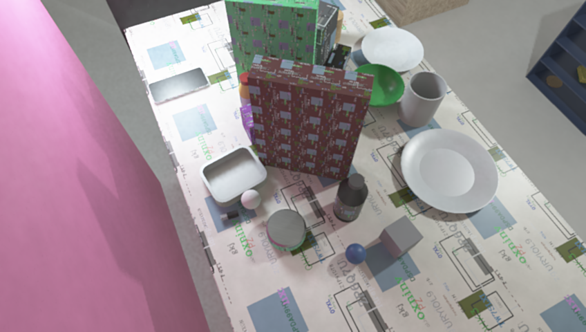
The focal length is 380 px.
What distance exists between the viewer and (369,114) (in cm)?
97.4

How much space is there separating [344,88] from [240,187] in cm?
36.2

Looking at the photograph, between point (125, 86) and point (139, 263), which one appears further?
point (125, 86)

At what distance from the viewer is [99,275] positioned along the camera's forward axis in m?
0.629

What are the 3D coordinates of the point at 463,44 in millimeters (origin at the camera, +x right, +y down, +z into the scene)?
(1080, -769, 2385)

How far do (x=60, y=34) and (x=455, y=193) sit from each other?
3.672 feet

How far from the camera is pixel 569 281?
0.772 meters

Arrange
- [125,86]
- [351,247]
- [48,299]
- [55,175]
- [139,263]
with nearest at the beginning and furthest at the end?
[48,299] < [55,175] < [351,247] < [139,263] < [125,86]

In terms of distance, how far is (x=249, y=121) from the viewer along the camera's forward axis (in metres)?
0.868

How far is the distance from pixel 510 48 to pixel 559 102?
0.462m

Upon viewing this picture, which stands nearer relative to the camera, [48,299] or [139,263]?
[48,299]

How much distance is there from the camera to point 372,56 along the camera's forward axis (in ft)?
3.491

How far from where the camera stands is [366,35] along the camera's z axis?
108.4cm

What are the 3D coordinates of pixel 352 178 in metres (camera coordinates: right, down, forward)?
(0.112, 0.023, 0.716)

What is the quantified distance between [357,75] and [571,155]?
192.0cm

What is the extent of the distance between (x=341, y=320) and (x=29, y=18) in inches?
36.20

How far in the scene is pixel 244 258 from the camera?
788mm

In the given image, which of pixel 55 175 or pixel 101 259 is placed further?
pixel 101 259

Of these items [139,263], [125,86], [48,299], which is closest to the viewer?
[48,299]

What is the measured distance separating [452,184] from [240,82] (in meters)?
0.543

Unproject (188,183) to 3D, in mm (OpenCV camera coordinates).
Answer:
(-243, 41, 872)

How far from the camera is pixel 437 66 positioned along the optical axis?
7.523 ft

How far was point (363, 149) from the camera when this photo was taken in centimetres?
92.1
